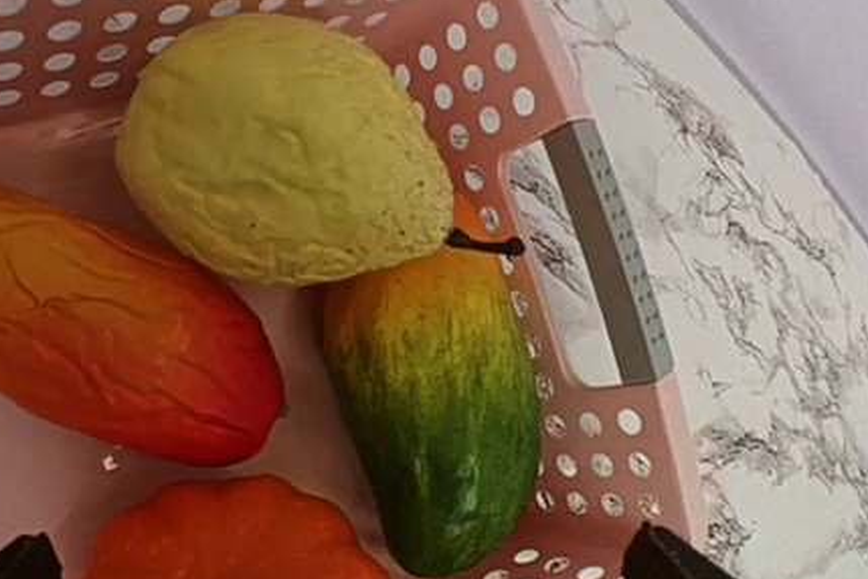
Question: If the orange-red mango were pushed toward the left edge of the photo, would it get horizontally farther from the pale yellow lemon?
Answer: yes

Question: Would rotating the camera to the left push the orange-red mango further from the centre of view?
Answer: no

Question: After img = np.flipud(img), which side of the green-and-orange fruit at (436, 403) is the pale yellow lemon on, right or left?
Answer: left

